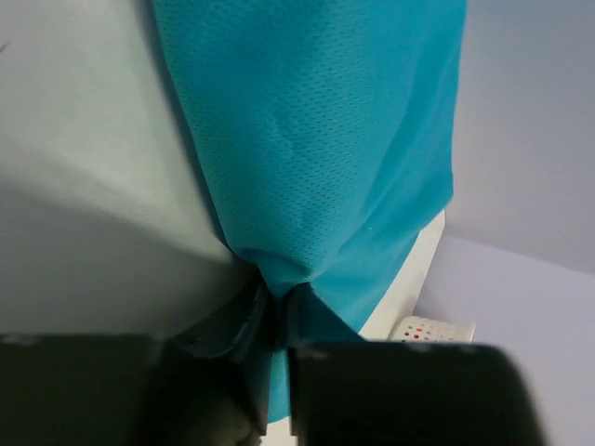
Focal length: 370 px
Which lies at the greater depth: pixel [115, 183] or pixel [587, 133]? pixel [587, 133]
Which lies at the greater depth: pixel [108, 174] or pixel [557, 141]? pixel [557, 141]
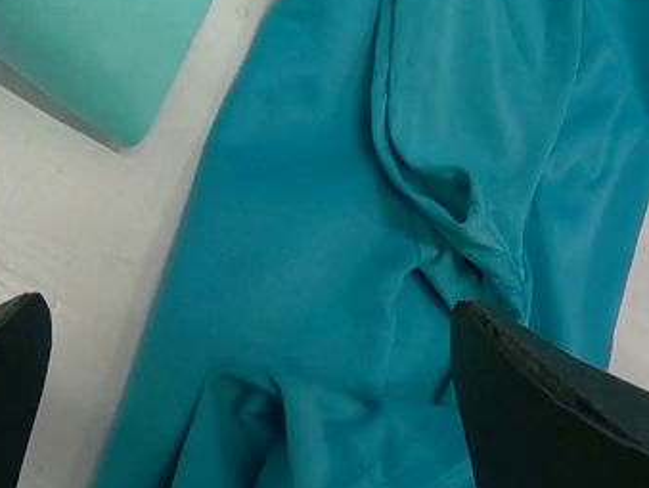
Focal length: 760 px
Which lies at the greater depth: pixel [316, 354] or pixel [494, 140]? pixel [494, 140]
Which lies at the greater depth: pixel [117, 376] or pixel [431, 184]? pixel [431, 184]
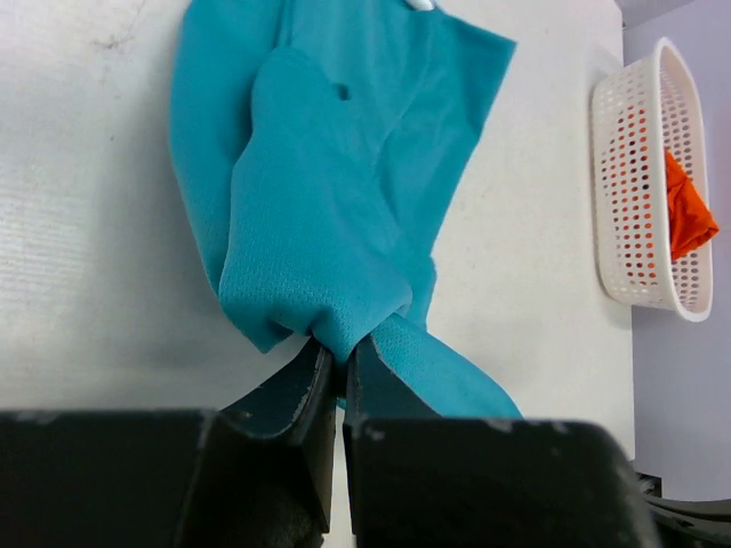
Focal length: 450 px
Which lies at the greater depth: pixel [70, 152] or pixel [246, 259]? pixel [70, 152]
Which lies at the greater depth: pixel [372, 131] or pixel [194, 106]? pixel [372, 131]
